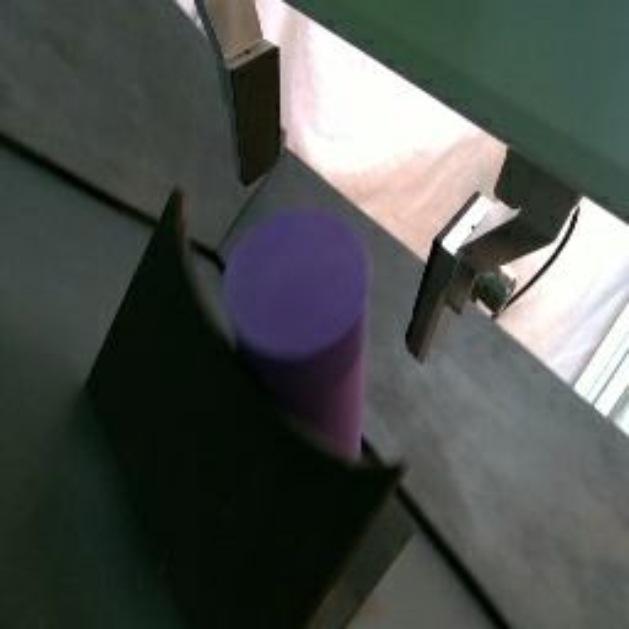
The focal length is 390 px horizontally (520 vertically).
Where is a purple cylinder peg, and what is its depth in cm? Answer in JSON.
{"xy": [298, 286], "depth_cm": 12.7}
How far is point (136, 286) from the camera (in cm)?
15.7
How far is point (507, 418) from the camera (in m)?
0.350
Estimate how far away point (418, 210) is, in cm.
56.2
